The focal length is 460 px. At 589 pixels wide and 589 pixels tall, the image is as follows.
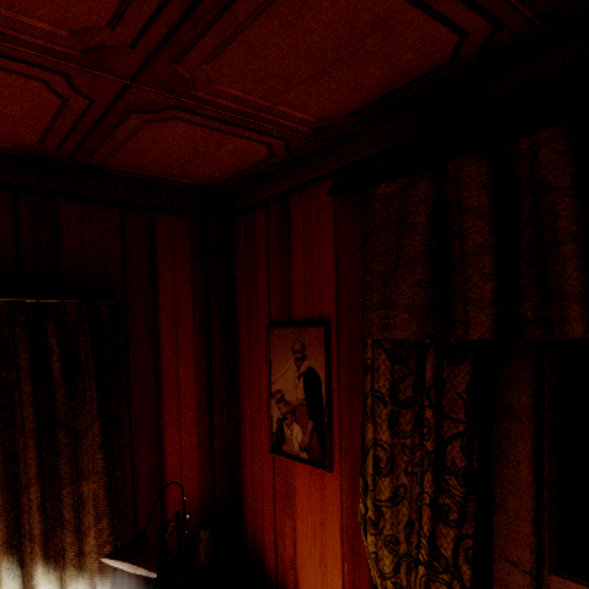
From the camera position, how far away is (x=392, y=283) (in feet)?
4.75

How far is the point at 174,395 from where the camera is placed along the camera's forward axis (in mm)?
2337

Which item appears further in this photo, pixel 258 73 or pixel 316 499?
pixel 316 499

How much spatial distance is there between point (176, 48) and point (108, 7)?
0.67 feet

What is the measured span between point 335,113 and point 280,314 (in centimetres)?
89

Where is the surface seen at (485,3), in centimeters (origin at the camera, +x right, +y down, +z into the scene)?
(44, -67, 122)

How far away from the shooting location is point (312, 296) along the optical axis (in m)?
2.05

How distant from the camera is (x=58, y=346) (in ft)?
6.21

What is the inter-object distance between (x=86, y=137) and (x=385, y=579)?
76.1 inches

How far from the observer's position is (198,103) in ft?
5.27

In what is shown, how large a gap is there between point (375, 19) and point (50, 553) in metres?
2.22

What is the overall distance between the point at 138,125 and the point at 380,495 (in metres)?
1.55

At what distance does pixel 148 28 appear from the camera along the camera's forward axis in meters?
1.22

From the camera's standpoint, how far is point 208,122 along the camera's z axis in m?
1.74

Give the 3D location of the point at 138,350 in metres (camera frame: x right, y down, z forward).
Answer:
(-0.77, 0.28, 2.24)

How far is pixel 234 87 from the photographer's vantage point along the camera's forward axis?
1521 mm

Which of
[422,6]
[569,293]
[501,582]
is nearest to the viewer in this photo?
[569,293]

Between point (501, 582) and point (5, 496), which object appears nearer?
point (501, 582)

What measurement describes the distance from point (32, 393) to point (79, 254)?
66cm

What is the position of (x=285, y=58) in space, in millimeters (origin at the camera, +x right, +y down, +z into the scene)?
(-31, -642, 1387)

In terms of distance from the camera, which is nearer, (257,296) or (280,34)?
(280,34)

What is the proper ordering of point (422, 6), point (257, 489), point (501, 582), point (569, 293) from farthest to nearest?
point (257, 489), point (501, 582), point (422, 6), point (569, 293)

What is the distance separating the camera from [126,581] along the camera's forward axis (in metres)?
1.99
